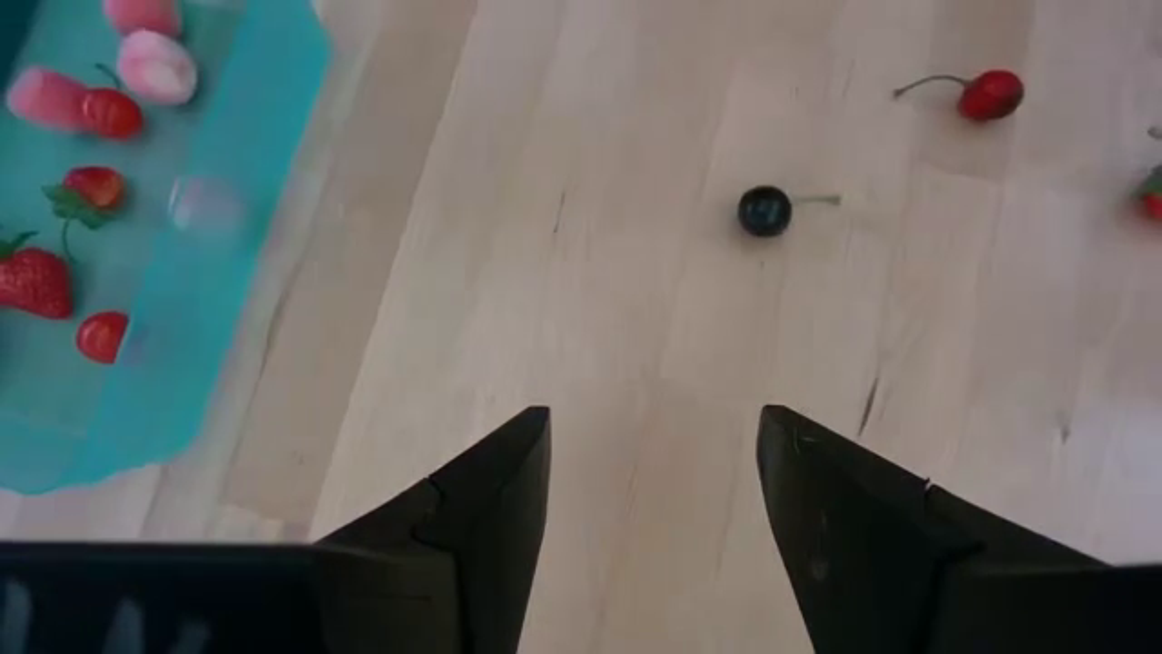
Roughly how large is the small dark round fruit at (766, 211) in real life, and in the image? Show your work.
Real size: about 2.4 cm
Opposite edges: (738, 211), (790, 211)
Apparent size = 790 - 738 = 52 px
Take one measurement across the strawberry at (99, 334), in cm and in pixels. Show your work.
Real size: about 2.2 cm
Opposite edges: (92, 358), (107, 313)
Apparent size = sqrt((107 - 92)^2 + (358 - 313)^2) = 47 px
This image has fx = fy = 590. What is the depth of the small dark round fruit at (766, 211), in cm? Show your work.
Distance from the camera = focal length * real size / apparent size = 590 * 2.4 / 52 = 27.2 cm
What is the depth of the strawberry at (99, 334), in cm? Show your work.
Distance from the camera = focal length * real size / apparent size = 590 * 2.2 / 47 = 27.6 cm
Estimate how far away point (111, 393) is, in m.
0.22
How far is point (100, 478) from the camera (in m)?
0.23
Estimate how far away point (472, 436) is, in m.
0.28
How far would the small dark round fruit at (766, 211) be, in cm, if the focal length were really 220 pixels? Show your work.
Distance from the camera = focal length * real size / apparent size = 220 * 2.4 / 52 = 10.2 cm
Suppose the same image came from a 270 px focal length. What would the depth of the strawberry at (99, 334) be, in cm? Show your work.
Distance from the camera = focal length * real size / apparent size = 270 * 2.2 / 47 = 12.6 cm
